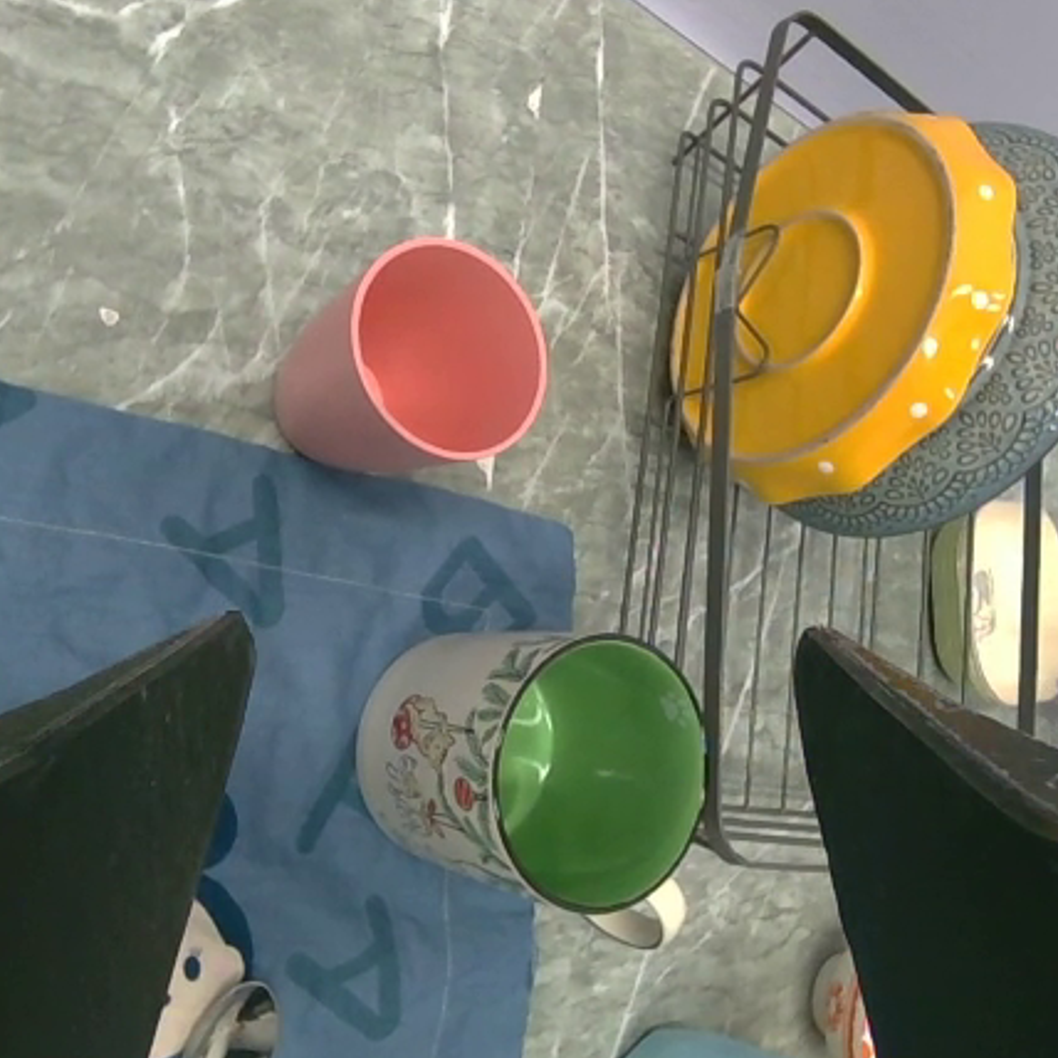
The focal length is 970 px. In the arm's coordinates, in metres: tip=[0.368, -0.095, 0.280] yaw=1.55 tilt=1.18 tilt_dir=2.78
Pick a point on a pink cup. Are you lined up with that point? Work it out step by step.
Pink cup: at (416, 372)
Going straight down, the gripper lands at: (98, 671)
Gap right in the image: about 0.103 m
Gap up in the image: about 0.126 m
Image right, in the arm's axes = (cos(yaw), sin(yaw)) = (cos(1.55), sin(1.55)) = (0.021, 1.000)
Image up, in the arm's axes = (-sin(yaw), cos(yaw)) = (-1.000, 0.021)
Move = gap right * image right + gap up * image up = 0.103 * (0.021, 1.000) + 0.126 * (-1.000, 0.021) = (-0.124, 0.106) m
Target = tip + move = (0.368, -0.095) + (-0.124, 0.106) = (0.244, 0.011) m
Length of the move = sqrt((-0.124)^2 + 0.106^2) = 0.163 m
Lined up (within 0.02 m)? 0.163 >= 0.02, so no
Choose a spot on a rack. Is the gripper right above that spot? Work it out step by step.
Rack: at (723, 584)
Going straight down, the gripper lands at: (98, 671)
Gap right in the image: about 0.226 m
Gap up in the image: about 0.042 m
Image right, in the arm's axes = (cos(yaw), sin(yaw)) = (cos(1.55), sin(1.55)) = (0.021, 1.000)
Image up, in the arm's axes = (-sin(yaw), cos(yaw)) = (-1.000, 0.021)
Move = gap right * image right + gap up * image up = 0.226 * (0.021, 1.000) + 0.042 * (-1.000, 0.021) = (-0.037, 0.227) m
Target = tip + move = (0.368, -0.095) + (-0.037, 0.227) = (0.331, 0.132) m
Length of the move = sqrt((-0.037)^2 + 0.227^2) = 0.230 m
Lined up (within 0.02 m)? 0.230 >= 0.02, so no
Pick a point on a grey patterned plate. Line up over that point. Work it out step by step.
Grey patterned plate: at (1051, 362)
Going straight down, the gripper lands at: (98, 671)
Gap right in the image: about 0.311 m
Gap up in the image: about 0.134 m
Image right, in the arm's axes = (cos(yaw), sin(yaw)) = (cos(1.55), sin(1.55)) = (0.021, 1.000)
Image up, in the arm's axes = (-sin(yaw), cos(yaw)) = (-1.000, 0.021)
Move = gap right * image right + gap up * image up = 0.311 * (0.021, 1.000) + 0.134 * (-1.000, 0.021) = (-0.127, 0.314) m
Target = tip + move = (0.368, -0.095) + (-0.127, 0.314) = (0.241, 0.219) m
Length of the move = sqrt((-0.127)^2 + 0.314^2) = 0.339 m
Lined up to begin with (within 0.02 m)? 0.339 >= 0.02, so no
